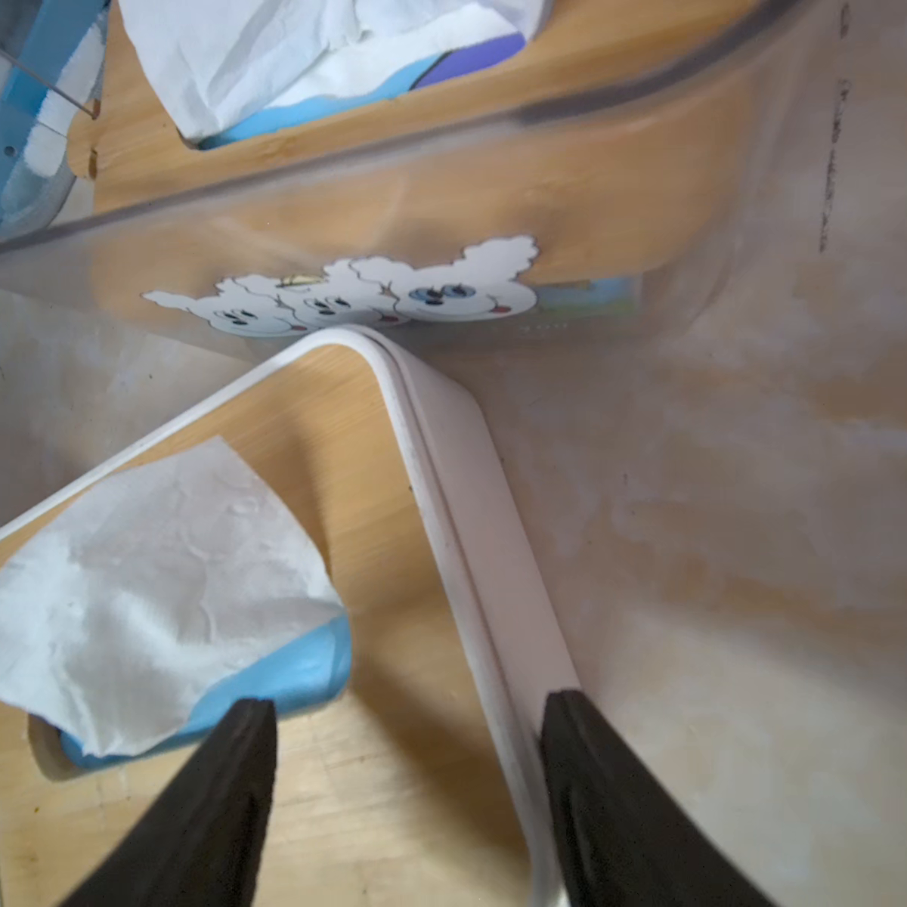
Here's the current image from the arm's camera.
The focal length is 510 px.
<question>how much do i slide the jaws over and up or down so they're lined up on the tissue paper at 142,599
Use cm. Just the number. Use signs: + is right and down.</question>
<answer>[-5.3, -1.6]</answer>
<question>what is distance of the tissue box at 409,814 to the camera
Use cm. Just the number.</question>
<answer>9.9</answer>
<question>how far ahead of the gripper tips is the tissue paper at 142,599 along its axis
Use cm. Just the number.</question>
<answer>1.6</answer>
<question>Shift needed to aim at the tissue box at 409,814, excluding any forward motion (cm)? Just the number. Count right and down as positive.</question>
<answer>[0.1, 1.6]</answer>
